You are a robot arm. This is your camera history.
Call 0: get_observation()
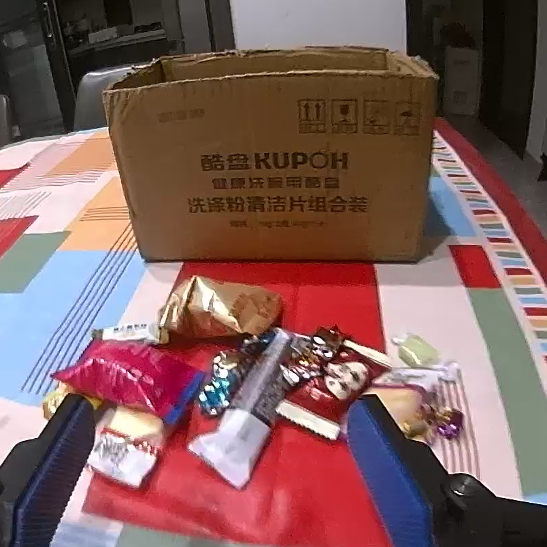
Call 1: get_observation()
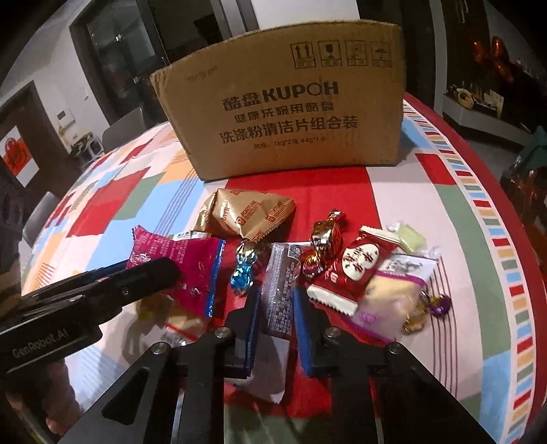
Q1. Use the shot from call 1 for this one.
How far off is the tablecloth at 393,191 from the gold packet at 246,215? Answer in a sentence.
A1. distance from the gold packet at 246,215 to the tablecloth at 393,191 is roughly 137 millimeters

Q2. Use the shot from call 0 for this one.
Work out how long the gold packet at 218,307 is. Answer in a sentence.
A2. A ruler laid along the gold packet at 218,307 would read about 84 millimeters.

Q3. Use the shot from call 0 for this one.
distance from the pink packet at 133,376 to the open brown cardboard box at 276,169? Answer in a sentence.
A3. Measured in 3D, the distance from the pink packet at 133,376 to the open brown cardboard box at 276,169 is 168 millimeters.

